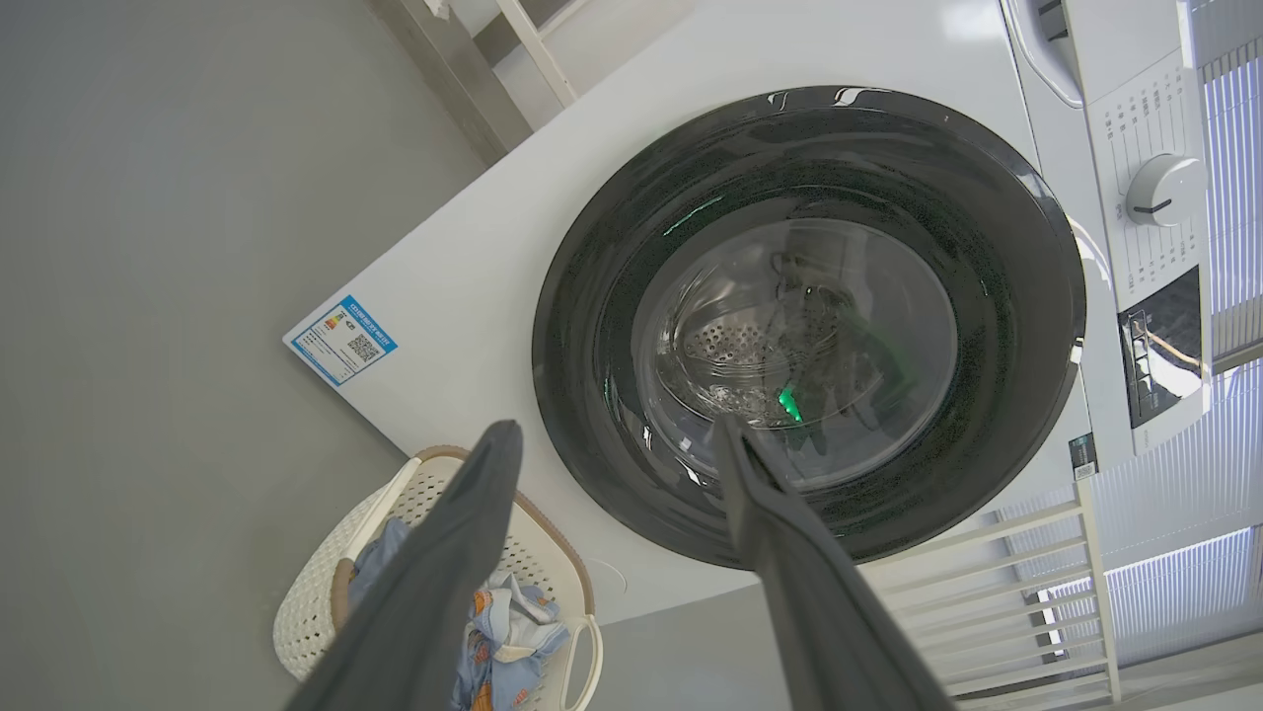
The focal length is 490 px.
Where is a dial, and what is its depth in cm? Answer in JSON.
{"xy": [1165, 189], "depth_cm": 33.9}
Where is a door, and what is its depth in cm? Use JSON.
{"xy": [592, 295], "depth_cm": 40.7}
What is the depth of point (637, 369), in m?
0.470
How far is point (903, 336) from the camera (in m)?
0.449
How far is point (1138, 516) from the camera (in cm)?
149.8
